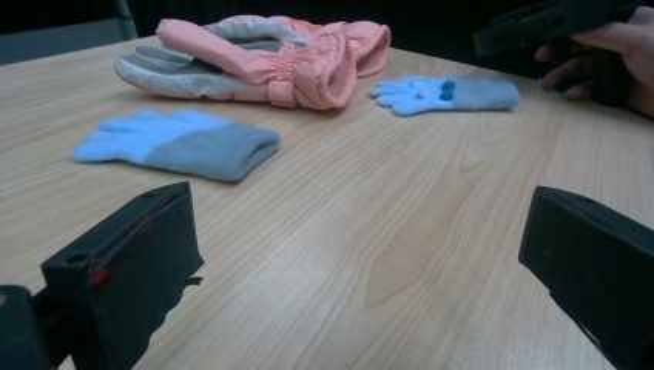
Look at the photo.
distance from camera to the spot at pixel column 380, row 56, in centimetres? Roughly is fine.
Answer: 38 cm.
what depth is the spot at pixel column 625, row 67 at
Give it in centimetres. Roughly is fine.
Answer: 30 cm.
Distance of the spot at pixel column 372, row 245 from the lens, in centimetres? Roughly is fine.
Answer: 17 cm.
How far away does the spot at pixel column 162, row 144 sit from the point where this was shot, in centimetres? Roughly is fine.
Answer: 22 cm.
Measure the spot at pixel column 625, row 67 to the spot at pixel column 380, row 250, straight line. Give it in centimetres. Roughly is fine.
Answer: 32 cm.
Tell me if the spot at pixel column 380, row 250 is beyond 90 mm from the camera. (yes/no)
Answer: Yes.
